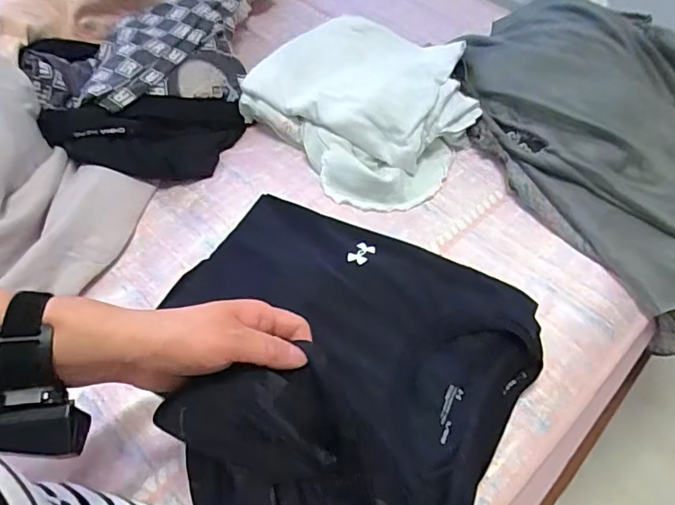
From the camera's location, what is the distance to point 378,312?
52.6 cm

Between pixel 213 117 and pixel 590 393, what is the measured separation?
0.577 meters

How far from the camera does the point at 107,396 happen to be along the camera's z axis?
1.624ft

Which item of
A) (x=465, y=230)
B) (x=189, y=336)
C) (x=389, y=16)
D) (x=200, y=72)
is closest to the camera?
(x=189, y=336)

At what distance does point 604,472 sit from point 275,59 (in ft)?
3.072

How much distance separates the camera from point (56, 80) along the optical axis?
2.076 ft

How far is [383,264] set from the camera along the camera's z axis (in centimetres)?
55.7

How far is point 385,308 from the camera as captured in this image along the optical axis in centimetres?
52.7

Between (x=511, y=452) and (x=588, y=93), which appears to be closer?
(x=511, y=452)

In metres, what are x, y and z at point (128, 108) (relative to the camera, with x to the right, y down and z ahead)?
(-0.262, -0.180, 0.634)

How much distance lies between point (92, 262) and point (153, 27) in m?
0.338

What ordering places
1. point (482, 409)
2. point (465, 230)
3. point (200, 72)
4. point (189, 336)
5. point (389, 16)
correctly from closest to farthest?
point (189, 336) → point (482, 409) → point (465, 230) → point (200, 72) → point (389, 16)

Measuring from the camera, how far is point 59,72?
0.632m

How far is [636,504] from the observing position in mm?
894

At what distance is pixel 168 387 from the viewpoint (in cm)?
35.5

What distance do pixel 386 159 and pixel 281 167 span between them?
0.467 feet

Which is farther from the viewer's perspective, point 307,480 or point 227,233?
point 227,233

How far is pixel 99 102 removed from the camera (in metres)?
0.624

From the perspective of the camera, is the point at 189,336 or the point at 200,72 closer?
the point at 189,336

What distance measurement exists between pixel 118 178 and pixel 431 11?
2.400 ft

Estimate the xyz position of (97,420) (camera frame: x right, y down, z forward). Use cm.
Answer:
(-22.9, 16.0, 48.2)

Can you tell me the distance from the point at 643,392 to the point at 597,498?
0.292 meters

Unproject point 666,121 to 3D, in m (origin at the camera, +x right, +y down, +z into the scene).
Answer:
(0.399, -0.158, 0.613)
